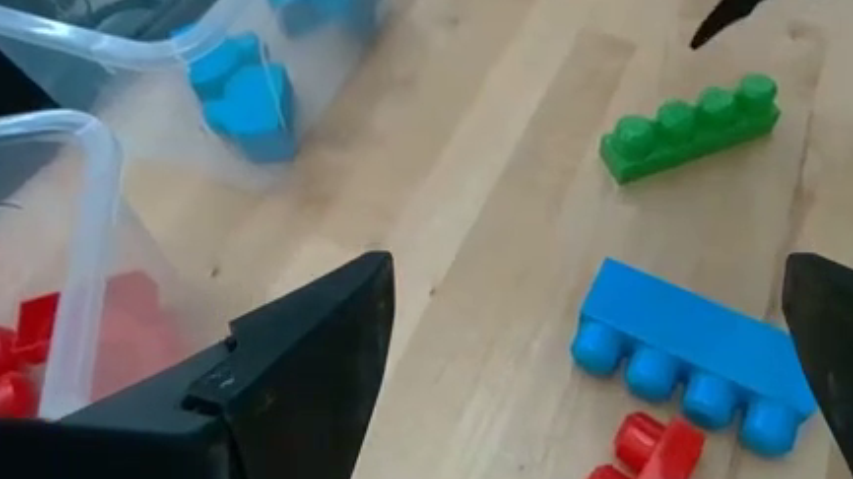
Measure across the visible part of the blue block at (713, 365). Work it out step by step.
True size ≈ 12.7 cm
Edges: (584, 305), (811, 411)
Size in the image = √((811 − 584)² + (411 − 305)²) = 251 px
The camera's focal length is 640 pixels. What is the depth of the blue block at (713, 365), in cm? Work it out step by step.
Depth = focal length × true size / size in the image = 640 × 12.7 / 251 = 32.4 cm
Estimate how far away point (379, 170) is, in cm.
45.1
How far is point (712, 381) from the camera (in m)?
0.333
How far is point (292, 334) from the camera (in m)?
0.076
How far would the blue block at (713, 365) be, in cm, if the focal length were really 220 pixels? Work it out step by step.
Depth = focal length × true size / size in the image = 220 × 12.7 / 251 = 11.1 cm
